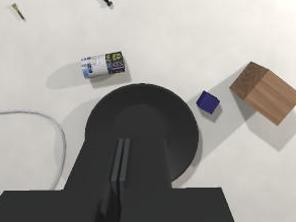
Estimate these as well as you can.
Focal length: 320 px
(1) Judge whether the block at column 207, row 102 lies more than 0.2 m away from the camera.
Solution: yep
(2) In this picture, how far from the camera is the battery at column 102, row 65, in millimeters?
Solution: 387 mm
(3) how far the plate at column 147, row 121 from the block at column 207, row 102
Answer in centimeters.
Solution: 8.2 cm
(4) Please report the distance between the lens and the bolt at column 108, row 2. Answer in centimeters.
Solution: 38.4 cm
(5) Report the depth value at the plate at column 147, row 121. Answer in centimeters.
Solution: 43.3 cm
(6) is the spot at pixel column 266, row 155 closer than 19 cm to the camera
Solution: nope
